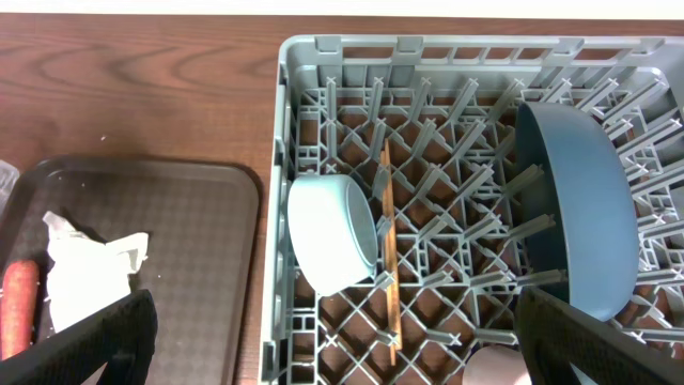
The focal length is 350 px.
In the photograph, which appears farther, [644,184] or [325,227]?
[644,184]

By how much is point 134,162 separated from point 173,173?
5.6cm

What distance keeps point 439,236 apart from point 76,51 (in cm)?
57.9

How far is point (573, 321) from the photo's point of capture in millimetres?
72

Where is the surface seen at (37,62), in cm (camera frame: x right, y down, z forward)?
(-43.9, -18.7, 50.2)

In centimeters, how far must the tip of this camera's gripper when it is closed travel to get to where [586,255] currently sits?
20.3

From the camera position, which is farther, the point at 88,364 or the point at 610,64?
the point at 610,64

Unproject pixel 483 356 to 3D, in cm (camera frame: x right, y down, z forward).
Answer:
(14.3, 16.4, 33.9)

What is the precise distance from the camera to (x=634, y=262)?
0.743 ft

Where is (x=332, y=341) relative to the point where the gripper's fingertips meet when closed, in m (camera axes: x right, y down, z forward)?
(-0.006, 0.125, 0.271)

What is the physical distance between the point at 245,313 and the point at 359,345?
0.428 ft

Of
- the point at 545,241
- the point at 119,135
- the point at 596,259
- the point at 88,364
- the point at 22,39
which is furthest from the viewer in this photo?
the point at 22,39

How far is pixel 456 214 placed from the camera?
0.415 metres

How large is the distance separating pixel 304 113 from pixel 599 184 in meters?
0.330

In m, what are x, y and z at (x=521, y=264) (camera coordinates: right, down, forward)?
(0.208, 0.085, 0.394)

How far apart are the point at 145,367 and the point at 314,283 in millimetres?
218

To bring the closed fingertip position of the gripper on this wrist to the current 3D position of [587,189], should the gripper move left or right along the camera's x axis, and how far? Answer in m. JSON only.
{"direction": "right", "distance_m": 0.162}

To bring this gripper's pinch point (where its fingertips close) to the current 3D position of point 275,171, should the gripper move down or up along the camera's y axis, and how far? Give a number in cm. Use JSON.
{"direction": "up", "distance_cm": 5.3}

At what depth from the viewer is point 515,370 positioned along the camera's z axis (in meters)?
0.287

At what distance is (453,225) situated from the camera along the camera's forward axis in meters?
0.404

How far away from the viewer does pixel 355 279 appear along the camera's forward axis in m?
0.311

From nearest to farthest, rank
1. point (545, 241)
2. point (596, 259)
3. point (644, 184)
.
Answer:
point (596, 259) < point (545, 241) < point (644, 184)

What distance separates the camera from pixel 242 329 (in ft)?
1.242

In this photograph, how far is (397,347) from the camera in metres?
0.357

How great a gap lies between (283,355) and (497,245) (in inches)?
10.43

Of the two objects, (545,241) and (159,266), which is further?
(159,266)

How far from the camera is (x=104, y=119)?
0.470m
